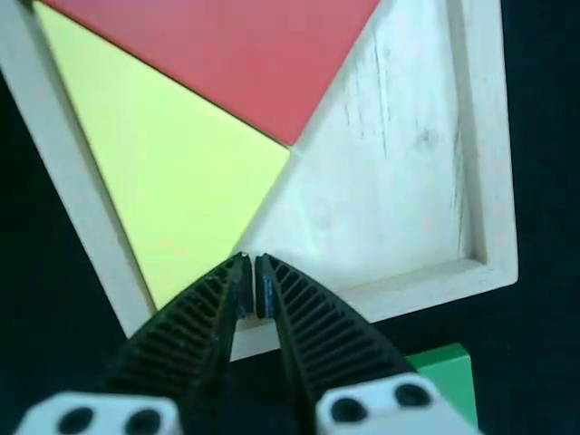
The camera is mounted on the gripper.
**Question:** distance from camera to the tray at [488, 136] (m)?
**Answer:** 0.116 m

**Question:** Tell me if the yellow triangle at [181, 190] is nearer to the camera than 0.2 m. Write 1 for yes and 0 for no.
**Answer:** 1

